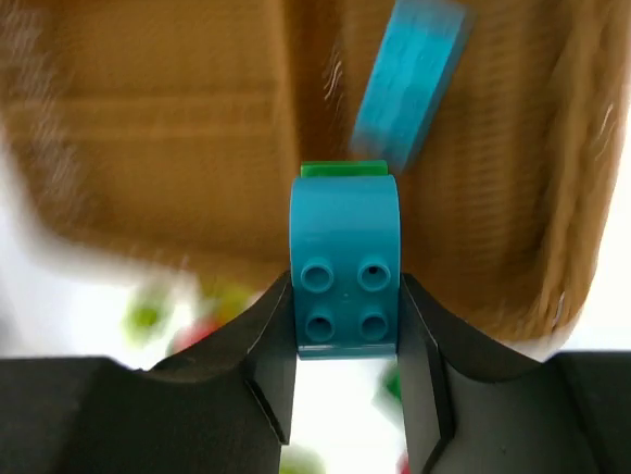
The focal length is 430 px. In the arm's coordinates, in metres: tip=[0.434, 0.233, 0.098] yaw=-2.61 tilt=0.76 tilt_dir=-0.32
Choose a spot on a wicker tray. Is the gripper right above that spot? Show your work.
Wicker tray: at (172, 82)
Going straight down, the gripper lands at: (445, 210)
Offset right in the picture ≈ -0.200 m
Offset up in the picture ≈ 0.066 m
Picture right, in the arm's axes = (cos(yaw), sin(yaw)) = (cos(-2.61), sin(-2.61)) = (-0.862, -0.507)
Picture up, in the arm's axes = (-sin(yaw), cos(yaw)) = (0.507, -0.862)
Move = offset right × picture right + offset up × picture up = -0.200 × (-0.862, -0.507) + 0.066 × (0.507, -0.862) = (0.206, 0.045) m
Goal = tip + move = (0.434, 0.233) + (0.206, 0.045) = (0.640, 0.278) m
Distance to move = √(0.206² + 0.045²) = 0.211 m
Lined up (within 0.02 m)? 0.211 ≥ 0.02, so no
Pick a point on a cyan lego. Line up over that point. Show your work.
Cyan lego: at (343, 217)
Going straight down, the gripper lands at: (445, 210)
Offset right in the picture ≈ 0.009 m, after correcting for the viewing angle (in raw pixels, the point is left of the landing spot)
Offset up in the picture ≈ 0.029 m
Picture right, in the arm's axes = (cos(yaw), sin(yaw)) = (cos(-2.61), sin(-2.61)) = (-0.862, -0.507)
Picture up, in the arm's axes = (-sin(yaw), cos(yaw)) = (0.507, -0.862)
Move = offset right × picture right + offset up × picture up = 0.009 × (-0.862, -0.507) + 0.029 × (0.507, -0.862) = (0.007, -0.030) m
Goal = tip + move = (0.434, 0.233) + (0.007, -0.030) = (0.441, 0.203) m
Distance to move = √(0.007² + (-0.030)²) = 0.031 m
Lined up to begin with (within 0.02 m)? 0.031 ≥ 0.02, so no
